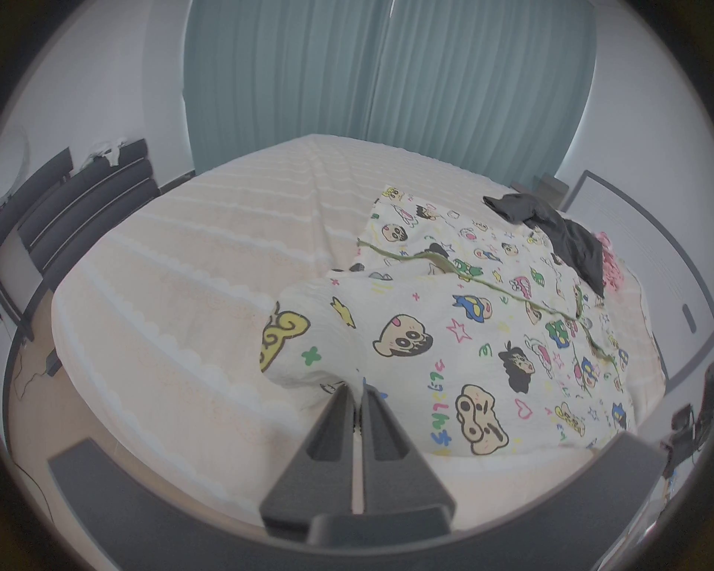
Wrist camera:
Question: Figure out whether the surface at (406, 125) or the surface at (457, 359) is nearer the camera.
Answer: the surface at (457, 359)

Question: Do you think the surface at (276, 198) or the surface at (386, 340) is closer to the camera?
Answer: the surface at (386, 340)

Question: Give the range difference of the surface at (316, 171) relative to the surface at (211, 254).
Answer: approximately 25.3 cm

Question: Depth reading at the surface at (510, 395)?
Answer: approximately 11.7 cm

